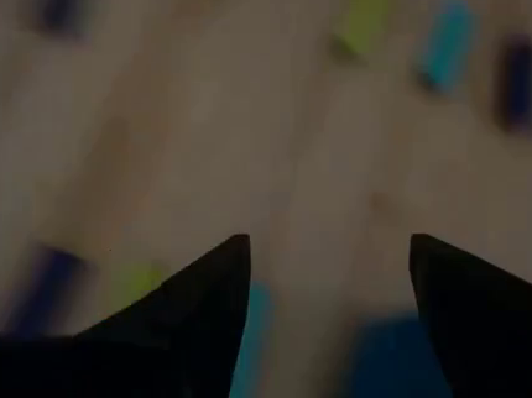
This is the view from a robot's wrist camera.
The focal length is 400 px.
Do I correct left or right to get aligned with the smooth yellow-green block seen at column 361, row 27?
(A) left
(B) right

B

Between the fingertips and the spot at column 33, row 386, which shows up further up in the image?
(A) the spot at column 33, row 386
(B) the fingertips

B

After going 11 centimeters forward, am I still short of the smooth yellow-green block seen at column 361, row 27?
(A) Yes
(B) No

A

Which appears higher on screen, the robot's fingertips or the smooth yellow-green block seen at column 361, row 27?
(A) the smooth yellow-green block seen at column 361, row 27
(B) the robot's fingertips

A

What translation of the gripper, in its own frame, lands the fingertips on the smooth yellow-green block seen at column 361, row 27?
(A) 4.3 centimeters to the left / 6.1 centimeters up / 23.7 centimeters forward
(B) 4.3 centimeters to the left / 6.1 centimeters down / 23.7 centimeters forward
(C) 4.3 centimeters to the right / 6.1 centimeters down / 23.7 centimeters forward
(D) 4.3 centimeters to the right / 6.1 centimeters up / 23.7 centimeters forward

D

